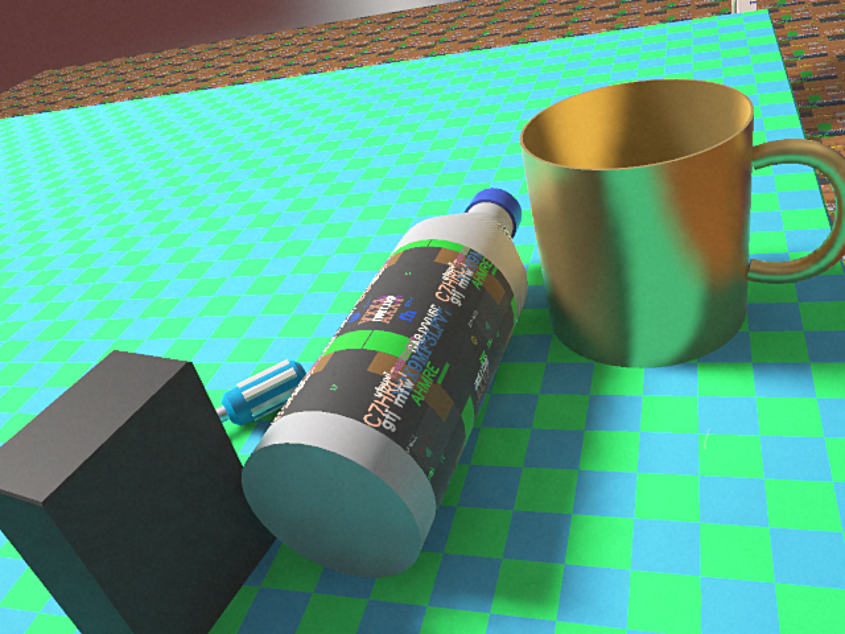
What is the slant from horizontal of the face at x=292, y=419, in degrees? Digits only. 17
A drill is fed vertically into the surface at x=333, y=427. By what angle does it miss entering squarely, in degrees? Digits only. 14
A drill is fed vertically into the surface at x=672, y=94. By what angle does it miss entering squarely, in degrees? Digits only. 90
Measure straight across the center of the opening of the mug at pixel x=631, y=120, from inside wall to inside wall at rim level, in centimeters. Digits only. 9.3
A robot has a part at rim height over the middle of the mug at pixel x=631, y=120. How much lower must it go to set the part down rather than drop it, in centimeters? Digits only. 9.3
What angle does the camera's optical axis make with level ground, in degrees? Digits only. 33
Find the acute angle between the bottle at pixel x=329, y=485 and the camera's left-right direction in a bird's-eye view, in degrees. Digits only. 70
